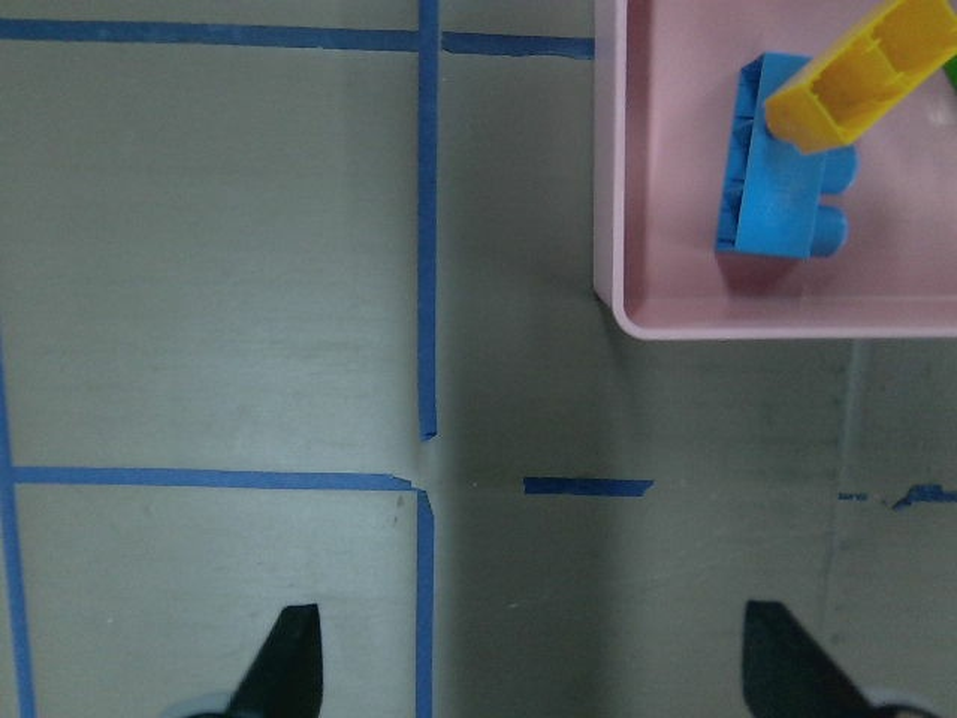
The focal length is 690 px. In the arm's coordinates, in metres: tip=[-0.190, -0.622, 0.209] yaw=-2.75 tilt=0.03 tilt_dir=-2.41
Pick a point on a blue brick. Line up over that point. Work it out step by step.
Blue brick: pixel (769, 202)
Where the gripper would land: (494, 421)
Error right in the picture ≈ 0.135 m
Error up in the picture ≈ 0.114 m
Picture right, in the arm's axes = (cos(yaw), sin(yaw)) = (cos(-2.75), sin(-2.75)) = (-0.924, -0.382)
Picture up, in the arm's axes = (-sin(yaw), cos(yaw)) = (0.382, -0.924)
Move = error right × picture right + error up × picture up = 0.135 × (-0.924, -0.382) + 0.114 × (0.382, -0.924) = (-0.081, -0.157) m
New position = tip + move = (-0.190, -0.622) + (-0.081, -0.157) = (-0.271, -0.779) m
Length of the move = √((-0.081)² + (-0.157)²) = 0.177 m
Lined up before the move (within 0.02 m)? 0.177 ≥ 0.02, so no
